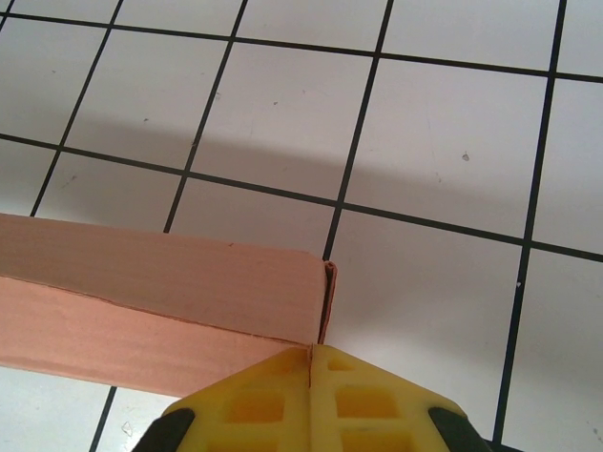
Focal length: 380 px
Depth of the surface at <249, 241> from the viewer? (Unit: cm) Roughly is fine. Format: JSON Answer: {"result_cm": 22}
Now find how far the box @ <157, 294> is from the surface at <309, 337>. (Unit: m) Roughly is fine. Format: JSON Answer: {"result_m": 0.04}
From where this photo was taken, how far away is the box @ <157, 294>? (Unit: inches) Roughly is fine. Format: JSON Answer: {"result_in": 4}
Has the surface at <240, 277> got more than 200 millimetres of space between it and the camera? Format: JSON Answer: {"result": false}
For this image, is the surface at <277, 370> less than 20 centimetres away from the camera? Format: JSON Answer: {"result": true}
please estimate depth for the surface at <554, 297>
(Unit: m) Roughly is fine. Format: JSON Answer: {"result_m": 0.19}
